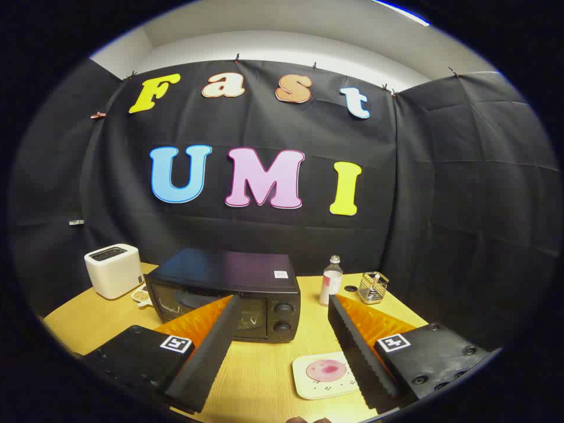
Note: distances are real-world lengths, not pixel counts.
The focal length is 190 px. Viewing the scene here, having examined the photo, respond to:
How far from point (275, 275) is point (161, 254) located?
2.259 ft

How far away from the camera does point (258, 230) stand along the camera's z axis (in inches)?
34.45

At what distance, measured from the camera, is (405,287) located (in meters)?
0.890

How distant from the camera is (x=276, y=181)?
884mm

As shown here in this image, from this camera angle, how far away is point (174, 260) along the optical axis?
411 millimetres

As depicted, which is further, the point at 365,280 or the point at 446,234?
the point at 446,234

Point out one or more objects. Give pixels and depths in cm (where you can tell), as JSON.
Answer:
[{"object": "white toaster", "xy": [112, 271]}, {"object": "toaster oven", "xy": [223, 290], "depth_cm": 31.2}, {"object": "bottle", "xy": [331, 282], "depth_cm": 54.6}, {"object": "small plate", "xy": [308, 385]}, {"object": "wooden table", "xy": [267, 376]}, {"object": "food", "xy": [325, 369]}]

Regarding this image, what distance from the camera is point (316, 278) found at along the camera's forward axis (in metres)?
0.796

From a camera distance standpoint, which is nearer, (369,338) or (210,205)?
(369,338)

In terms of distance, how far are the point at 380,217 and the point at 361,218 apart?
13.4cm

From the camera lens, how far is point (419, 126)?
84.6cm

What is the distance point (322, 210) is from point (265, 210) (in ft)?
0.910

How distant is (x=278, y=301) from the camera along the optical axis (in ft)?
1.062

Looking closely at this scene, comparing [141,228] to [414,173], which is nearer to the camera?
[141,228]

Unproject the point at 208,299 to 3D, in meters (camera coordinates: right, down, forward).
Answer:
(-0.136, 0.185, 0.301)

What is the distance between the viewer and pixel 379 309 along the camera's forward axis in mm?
478

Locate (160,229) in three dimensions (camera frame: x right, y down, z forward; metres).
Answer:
(-0.574, 0.090, 0.774)

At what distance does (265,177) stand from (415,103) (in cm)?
114.3
